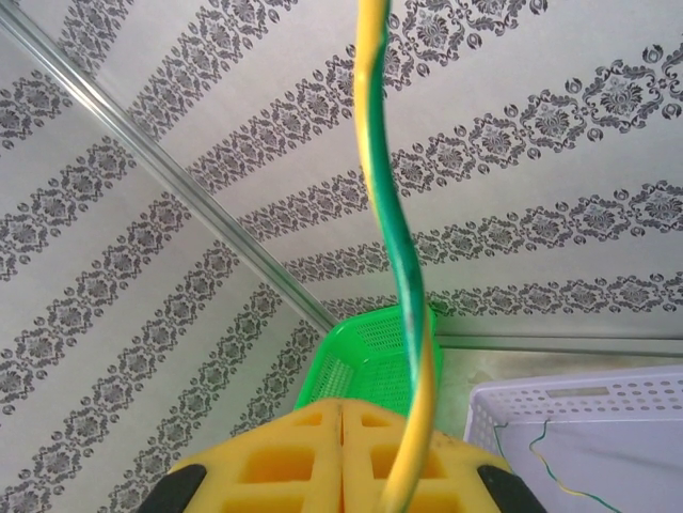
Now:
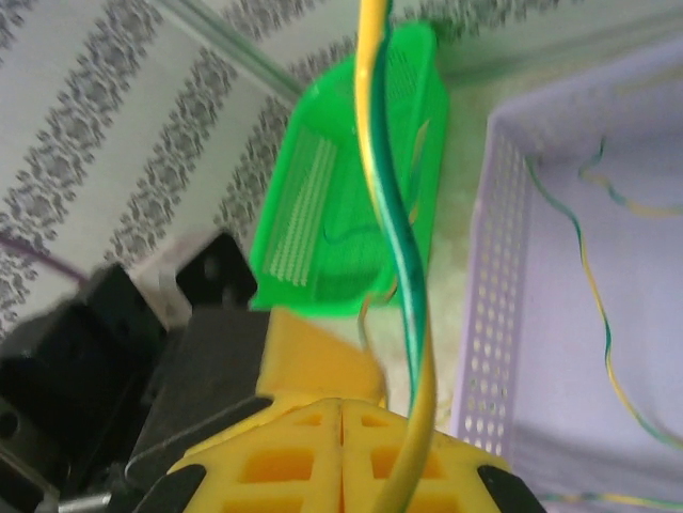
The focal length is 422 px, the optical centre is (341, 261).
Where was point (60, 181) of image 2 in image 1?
[136, 375]
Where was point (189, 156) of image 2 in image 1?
[234, 361]
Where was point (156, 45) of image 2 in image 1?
[230, 279]
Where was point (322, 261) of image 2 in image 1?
hidden
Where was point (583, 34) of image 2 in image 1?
[534, 333]
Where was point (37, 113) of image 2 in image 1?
[138, 323]
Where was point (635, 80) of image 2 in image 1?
[561, 389]
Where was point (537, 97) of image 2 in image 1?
[501, 386]
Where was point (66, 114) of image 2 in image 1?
[157, 325]
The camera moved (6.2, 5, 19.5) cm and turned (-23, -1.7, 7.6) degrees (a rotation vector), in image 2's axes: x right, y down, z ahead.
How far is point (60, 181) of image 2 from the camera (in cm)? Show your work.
Match in image 1: (136, 375)
Lens distortion: small
With the camera's turn undone = (136, 375) rotated by (23, 1.7, -7.6) degrees = (163, 227)
Shift in x = 163 − 60 = 103 px
Pixels from centre = 163 − 341 = -178 px
Depth = (focal length × move right − pixels from centre × move ahead) / shift = (422 × 6.2 − (-178) × 19.5) / 103 = (2616.4 − (-3471)) / 103 = 6087.4 / 103 = 59.1 cm
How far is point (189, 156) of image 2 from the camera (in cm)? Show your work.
Match in image 1: (234, 361)
Lens distortion: small
With the camera's turn undone = (234, 361) rotated by (23, 1.7, -7.6) degrees = (252, 202)
Shift in x = 252 − 189 = 63 px
Pixels from centre = 252 − 341 = -89 px
Depth = (focal length × move right − pixels from centre × move ahead) / shift = (422 × 6.2 − (-89) × 19.5) / 63 = (2616.4 − (-1735.5)) / 63 = 4351.9 / 63 = 69.1 cm
